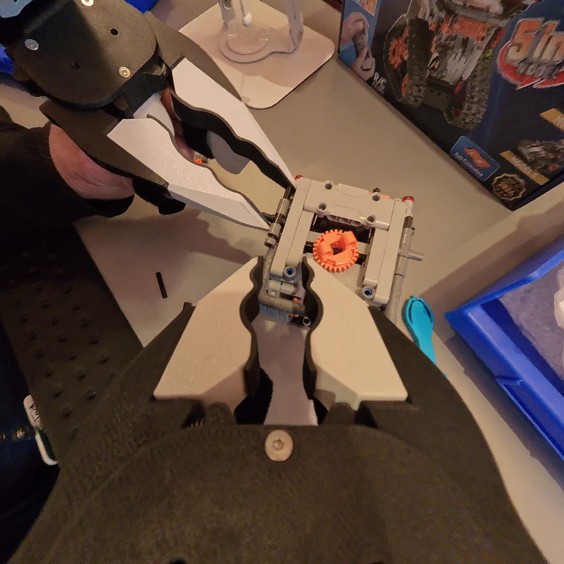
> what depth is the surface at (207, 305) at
94 mm.
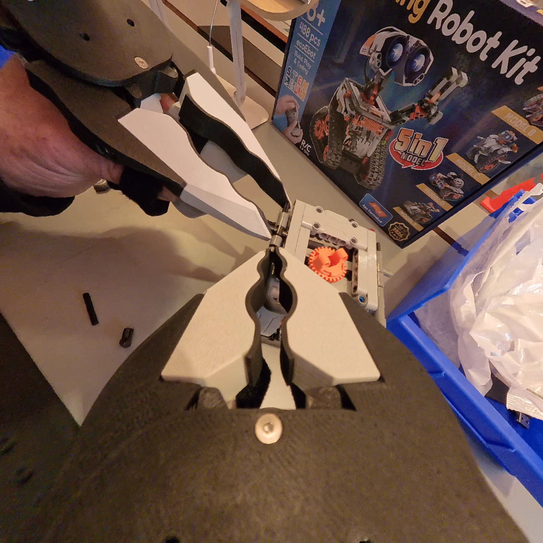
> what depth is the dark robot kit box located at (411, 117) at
258 mm.
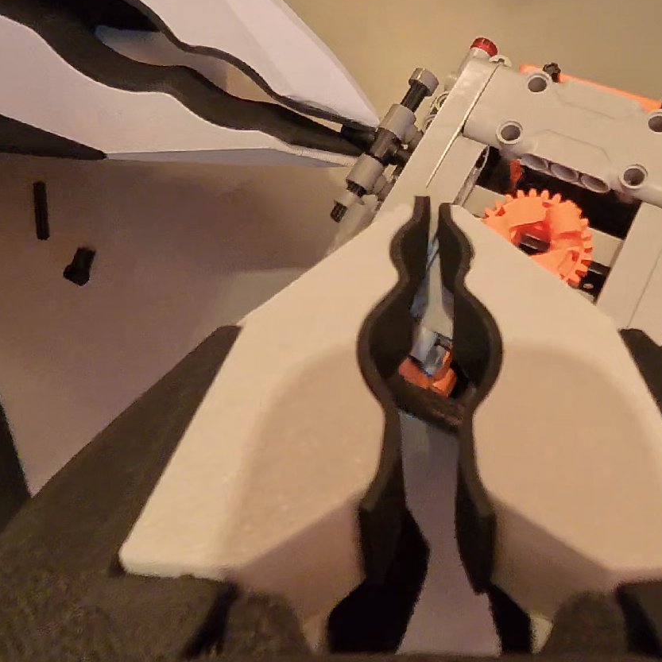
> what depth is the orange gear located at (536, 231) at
144 mm.
